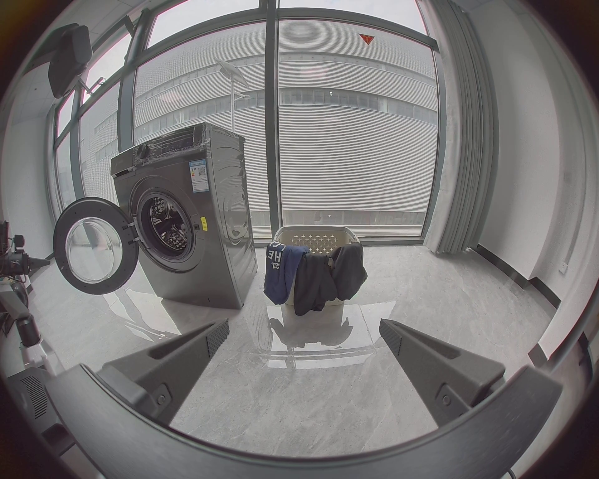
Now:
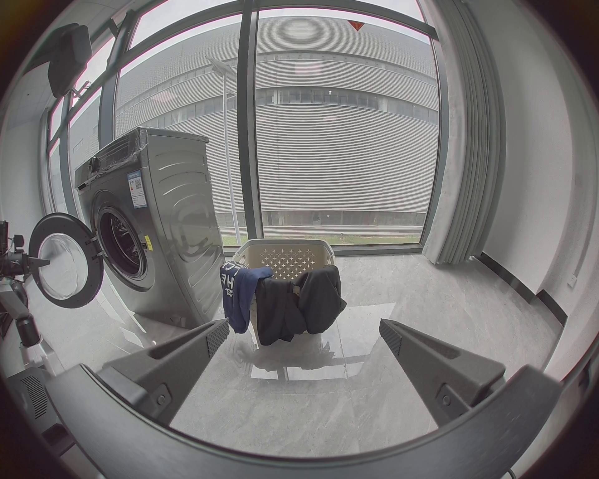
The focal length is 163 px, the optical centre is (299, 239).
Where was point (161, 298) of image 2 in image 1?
[201, 279]
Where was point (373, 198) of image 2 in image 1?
[380, 195]
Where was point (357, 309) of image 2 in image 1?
[372, 287]
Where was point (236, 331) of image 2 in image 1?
[276, 303]
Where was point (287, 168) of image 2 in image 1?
[306, 168]
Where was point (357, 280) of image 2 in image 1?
[368, 265]
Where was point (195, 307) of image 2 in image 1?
[235, 285]
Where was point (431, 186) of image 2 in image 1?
[431, 185]
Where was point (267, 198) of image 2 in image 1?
[287, 194]
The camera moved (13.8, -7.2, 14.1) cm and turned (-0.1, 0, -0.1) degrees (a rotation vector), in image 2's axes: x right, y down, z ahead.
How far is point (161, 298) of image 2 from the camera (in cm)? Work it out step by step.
Same point in image 1: (201, 279)
Lens distortion: too large to triangulate
Depth by eye ≈ 53.8 cm
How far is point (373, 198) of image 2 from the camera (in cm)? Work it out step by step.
Same point in image 1: (380, 195)
Lens distortion: too large to triangulate
Depth by eye ≈ 117.2 cm
